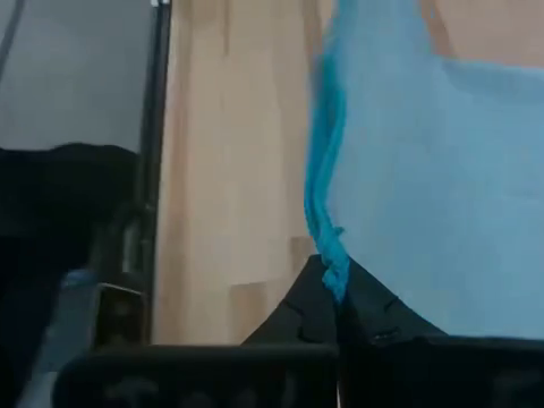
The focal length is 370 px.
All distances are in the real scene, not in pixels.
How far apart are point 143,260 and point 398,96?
0.683 feet

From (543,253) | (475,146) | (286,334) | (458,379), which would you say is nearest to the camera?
(458,379)

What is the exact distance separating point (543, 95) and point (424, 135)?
0.08 meters

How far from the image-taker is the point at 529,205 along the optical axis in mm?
205

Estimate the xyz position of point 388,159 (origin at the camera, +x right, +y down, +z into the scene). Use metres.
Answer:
(0.075, -0.029, 0.233)

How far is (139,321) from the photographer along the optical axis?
218 mm

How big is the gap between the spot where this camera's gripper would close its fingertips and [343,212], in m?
0.12

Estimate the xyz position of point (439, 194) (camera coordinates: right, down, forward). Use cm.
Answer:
(10.3, -0.6, 22.1)

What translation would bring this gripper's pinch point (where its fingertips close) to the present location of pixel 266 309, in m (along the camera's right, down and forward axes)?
(-0.018, 0.045, 0.114)

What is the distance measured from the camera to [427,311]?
7.79 inches

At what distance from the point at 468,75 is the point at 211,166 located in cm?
19.3

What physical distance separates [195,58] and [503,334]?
0.31 metres

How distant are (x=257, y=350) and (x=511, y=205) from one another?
0.22m

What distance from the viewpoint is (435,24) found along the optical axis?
0.888 ft

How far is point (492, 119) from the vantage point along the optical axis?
0.23 meters

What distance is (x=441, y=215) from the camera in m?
0.22

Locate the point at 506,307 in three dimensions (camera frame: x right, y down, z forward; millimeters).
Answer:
(125, 55, 189)

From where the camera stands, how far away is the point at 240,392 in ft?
0.12

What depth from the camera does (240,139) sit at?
0.28 metres

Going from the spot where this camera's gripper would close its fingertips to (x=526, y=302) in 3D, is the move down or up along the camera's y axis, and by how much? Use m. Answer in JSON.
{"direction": "down", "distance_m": 0.033}

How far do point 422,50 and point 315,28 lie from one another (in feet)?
0.29

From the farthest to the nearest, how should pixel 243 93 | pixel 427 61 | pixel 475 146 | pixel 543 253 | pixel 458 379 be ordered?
pixel 243 93, pixel 427 61, pixel 475 146, pixel 543 253, pixel 458 379

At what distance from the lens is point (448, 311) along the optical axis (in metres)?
0.20

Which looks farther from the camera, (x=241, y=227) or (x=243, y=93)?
(x=243, y=93)

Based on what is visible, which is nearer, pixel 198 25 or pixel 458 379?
pixel 458 379

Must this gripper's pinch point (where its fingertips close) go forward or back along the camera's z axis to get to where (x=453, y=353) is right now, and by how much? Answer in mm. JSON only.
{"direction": "back", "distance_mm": 71}
